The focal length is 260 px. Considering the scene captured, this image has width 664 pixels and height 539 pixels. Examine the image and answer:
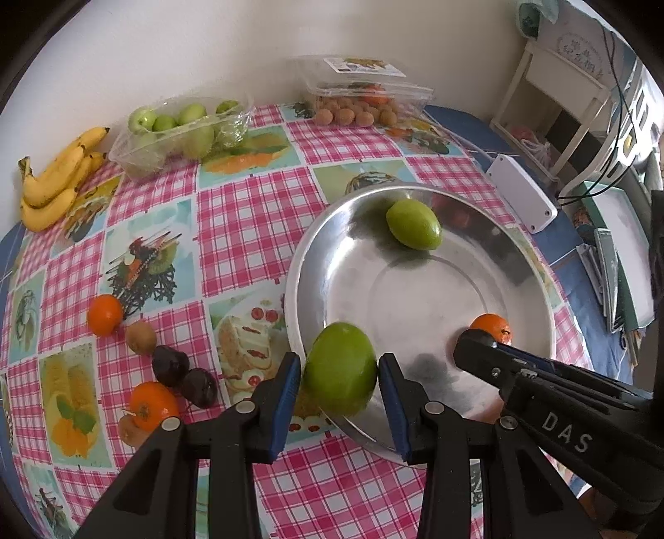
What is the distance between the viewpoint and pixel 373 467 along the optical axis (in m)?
0.143

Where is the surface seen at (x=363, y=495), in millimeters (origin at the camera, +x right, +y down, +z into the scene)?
(19, 140, 133)

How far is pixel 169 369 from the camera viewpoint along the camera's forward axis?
0.138m

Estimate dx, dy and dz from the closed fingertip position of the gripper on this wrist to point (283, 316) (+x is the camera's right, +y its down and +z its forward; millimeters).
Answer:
(-39, -16, 53)

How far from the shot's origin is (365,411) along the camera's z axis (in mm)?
152

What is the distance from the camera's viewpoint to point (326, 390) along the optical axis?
104mm

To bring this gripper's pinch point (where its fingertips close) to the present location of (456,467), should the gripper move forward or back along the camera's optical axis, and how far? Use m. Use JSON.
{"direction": "back", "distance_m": 0.080}

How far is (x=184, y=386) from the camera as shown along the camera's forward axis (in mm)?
136

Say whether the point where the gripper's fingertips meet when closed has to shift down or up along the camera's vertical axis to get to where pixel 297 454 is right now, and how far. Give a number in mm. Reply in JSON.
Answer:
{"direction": "down", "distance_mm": 73}

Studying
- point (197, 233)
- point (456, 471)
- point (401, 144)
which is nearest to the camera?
point (456, 471)

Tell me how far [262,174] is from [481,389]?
0.291 m

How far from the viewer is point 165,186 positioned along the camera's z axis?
22.4 cm

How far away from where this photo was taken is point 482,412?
16.3 centimetres

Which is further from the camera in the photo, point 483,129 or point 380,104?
point 483,129

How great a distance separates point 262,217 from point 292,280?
0.303ft

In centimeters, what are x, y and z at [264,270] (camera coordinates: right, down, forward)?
(-5.8, -1.7, 19.8)

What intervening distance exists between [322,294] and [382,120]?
0.294m

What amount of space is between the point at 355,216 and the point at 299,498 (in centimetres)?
21.9

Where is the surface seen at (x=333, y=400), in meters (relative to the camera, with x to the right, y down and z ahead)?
(-0.001, 0.047, 0.104)

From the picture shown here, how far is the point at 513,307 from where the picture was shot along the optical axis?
0.667 ft

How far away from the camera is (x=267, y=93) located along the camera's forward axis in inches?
12.03

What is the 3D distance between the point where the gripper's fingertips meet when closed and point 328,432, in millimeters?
64

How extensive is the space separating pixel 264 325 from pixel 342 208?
10.7 cm

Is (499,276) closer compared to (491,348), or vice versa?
(491,348)

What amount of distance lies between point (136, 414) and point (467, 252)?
0.306 m

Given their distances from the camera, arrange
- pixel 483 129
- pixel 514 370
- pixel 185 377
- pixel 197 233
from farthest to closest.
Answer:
pixel 483 129 → pixel 197 233 → pixel 185 377 → pixel 514 370

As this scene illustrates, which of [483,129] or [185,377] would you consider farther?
[483,129]
